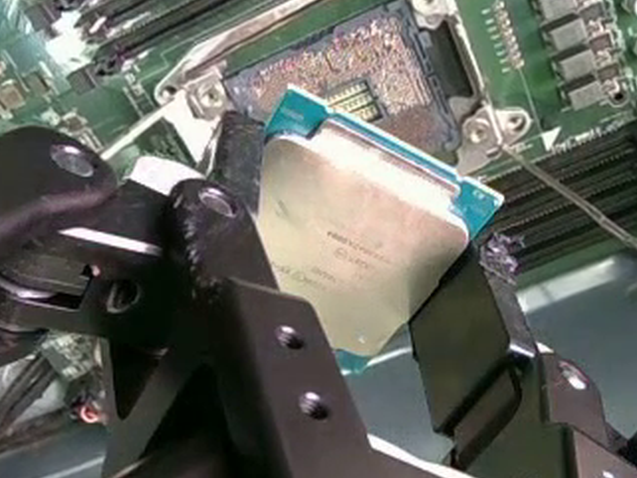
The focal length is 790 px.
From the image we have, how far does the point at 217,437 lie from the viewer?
0.256 feet

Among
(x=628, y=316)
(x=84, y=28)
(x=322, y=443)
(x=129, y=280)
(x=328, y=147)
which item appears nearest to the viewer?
(x=322, y=443)

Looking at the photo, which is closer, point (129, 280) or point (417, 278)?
point (129, 280)

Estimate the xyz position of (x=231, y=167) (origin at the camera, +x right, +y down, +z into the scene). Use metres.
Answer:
(-0.014, -0.012, 0.129)

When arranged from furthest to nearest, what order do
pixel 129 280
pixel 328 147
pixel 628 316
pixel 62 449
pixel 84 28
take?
pixel 62 449 → pixel 628 316 → pixel 84 28 → pixel 328 147 → pixel 129 280

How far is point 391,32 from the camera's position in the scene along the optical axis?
0.234 metres

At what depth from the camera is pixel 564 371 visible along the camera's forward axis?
0.390ft

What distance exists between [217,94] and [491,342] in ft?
0.453

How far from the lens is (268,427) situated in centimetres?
7.3

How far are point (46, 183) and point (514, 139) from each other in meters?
0.185

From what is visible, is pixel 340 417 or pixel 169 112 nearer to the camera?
pixel 340 417

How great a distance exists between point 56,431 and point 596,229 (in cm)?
23.5

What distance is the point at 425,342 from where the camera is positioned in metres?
0.150

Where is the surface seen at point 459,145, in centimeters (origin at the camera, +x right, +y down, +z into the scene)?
(4.5, -3.0, 25.3)

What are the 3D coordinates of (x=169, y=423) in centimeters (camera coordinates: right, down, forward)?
(-1.8, 2.3, 9.6)

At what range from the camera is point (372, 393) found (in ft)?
0.913

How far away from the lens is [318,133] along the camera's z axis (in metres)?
0.144

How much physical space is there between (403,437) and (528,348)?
0.459 ft

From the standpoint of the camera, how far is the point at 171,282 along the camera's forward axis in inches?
4.30

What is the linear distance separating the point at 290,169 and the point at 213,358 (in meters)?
0.063

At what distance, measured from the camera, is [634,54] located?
0.242 m

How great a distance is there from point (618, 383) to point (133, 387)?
0.574 feet

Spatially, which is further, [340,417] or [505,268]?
[505,268]
